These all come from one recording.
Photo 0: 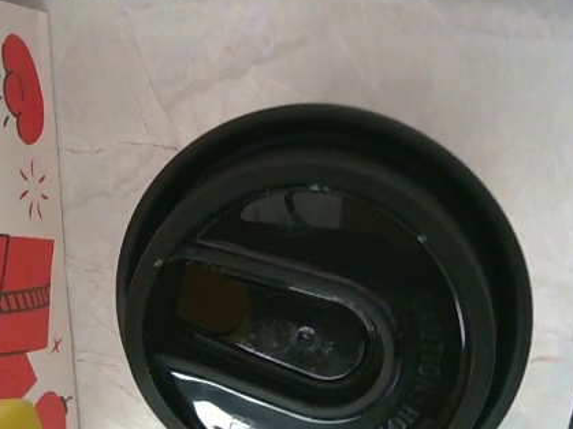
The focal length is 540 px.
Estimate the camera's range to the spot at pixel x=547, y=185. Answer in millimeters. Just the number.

202

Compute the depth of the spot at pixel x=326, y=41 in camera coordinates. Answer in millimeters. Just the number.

208

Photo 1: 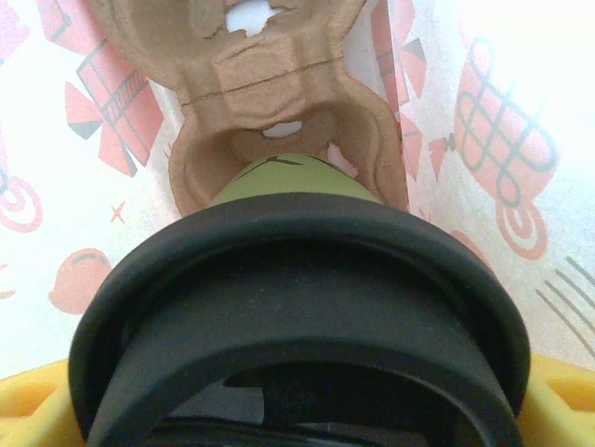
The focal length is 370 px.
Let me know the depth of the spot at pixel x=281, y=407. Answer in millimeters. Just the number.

61

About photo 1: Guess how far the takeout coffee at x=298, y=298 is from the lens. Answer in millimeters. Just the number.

51

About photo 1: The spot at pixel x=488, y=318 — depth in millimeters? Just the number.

64

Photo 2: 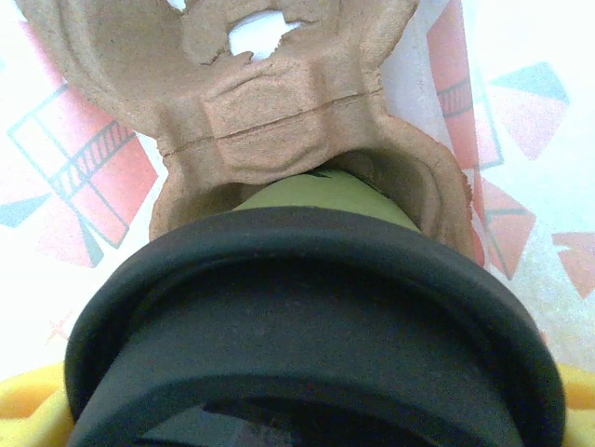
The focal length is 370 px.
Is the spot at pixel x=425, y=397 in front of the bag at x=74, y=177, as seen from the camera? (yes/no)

Yes

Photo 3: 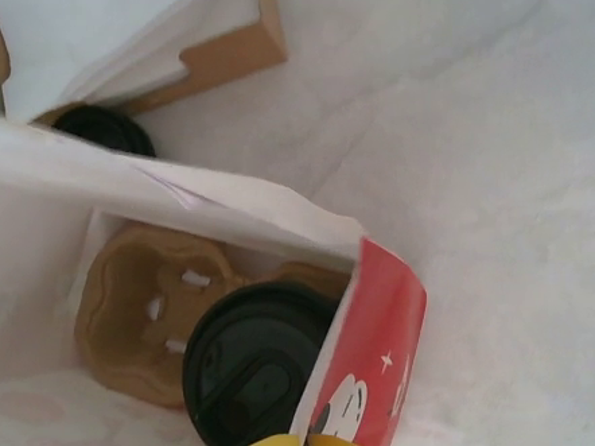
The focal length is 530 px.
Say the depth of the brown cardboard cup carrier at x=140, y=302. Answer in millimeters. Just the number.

332

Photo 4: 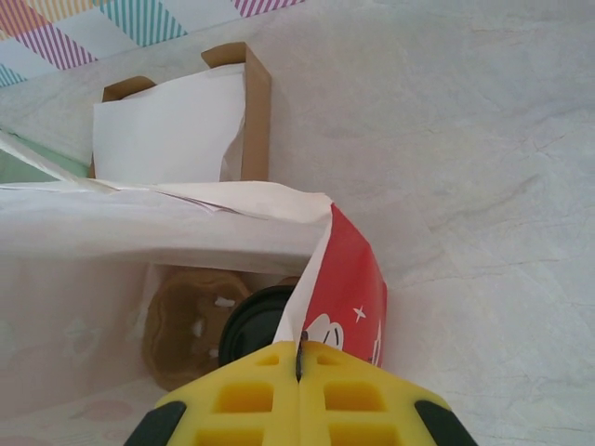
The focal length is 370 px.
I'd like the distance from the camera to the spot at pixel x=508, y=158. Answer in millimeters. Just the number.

309

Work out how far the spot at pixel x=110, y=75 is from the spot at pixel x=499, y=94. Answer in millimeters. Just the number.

525

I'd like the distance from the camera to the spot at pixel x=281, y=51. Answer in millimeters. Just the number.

434

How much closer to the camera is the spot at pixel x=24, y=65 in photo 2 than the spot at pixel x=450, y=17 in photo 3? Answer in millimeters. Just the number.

217

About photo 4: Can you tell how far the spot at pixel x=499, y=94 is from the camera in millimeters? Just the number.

325

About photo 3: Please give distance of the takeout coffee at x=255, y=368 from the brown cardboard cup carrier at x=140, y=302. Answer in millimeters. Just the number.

137

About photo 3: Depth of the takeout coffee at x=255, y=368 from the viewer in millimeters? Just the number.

223

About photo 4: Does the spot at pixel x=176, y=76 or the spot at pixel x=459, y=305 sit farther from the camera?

spot at pixel x=176, y=76

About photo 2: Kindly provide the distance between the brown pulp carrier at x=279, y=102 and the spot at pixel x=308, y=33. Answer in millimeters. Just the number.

30

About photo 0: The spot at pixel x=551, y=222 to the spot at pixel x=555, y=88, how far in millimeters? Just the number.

50

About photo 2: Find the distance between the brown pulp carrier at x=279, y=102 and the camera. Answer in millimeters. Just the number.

129

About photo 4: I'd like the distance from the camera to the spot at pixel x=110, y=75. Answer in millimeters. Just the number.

550

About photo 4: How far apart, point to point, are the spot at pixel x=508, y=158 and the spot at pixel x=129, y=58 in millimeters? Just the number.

525

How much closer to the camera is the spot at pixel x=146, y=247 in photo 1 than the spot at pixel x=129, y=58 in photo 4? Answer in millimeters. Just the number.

483

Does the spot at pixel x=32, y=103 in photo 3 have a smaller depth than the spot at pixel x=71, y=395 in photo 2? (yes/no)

No

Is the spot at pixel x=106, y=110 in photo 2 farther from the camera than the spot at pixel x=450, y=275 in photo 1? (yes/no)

Yes

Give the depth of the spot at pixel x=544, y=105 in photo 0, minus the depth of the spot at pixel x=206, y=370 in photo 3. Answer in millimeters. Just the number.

-34

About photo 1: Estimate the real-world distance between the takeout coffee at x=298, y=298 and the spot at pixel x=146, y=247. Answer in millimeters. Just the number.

27

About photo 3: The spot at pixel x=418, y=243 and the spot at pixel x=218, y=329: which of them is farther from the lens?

spot at pixel x=418, y=243

